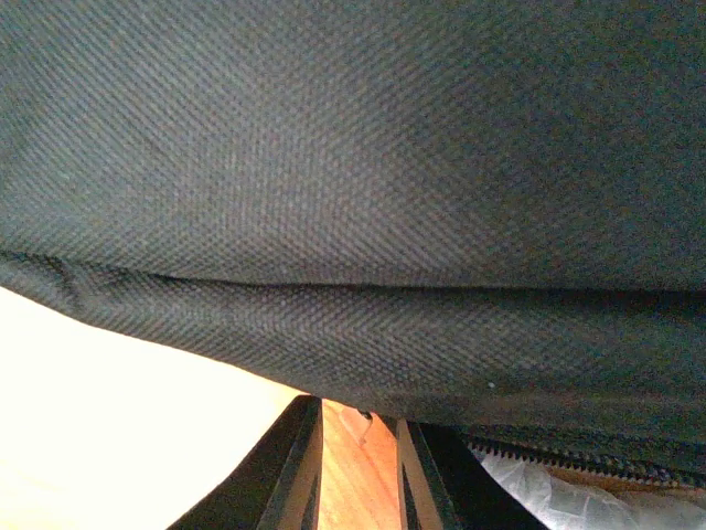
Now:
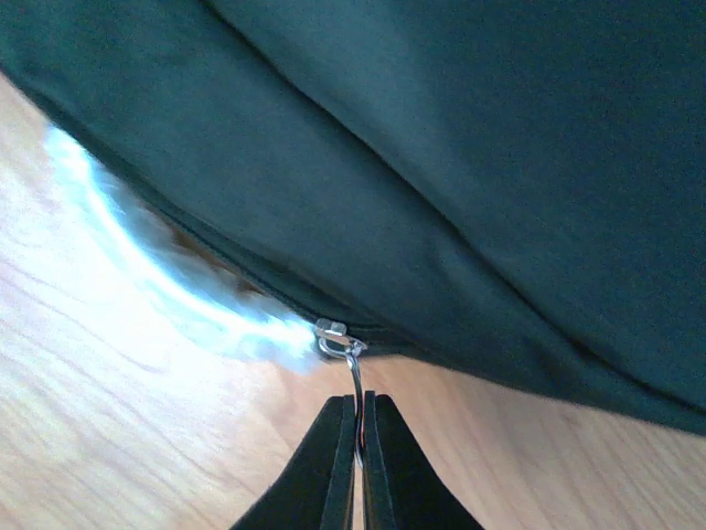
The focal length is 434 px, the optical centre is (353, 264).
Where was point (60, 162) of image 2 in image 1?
out of view
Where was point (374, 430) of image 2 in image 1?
on the gripper
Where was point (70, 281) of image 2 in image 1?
out of view
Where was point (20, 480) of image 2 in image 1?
out of view
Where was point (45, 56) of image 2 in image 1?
out of view
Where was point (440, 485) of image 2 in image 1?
on the gripper
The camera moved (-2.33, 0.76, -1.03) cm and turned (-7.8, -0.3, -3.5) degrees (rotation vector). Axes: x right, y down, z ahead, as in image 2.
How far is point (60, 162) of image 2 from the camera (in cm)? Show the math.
Same point in image 1: out of view, so can't triangulate
Estimated depth ≈ 14.0 cm
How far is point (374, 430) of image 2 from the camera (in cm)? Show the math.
Same point in image 1: it moves with the camera, so can't triangulate
Estimated depth ≈ 7.6 cm
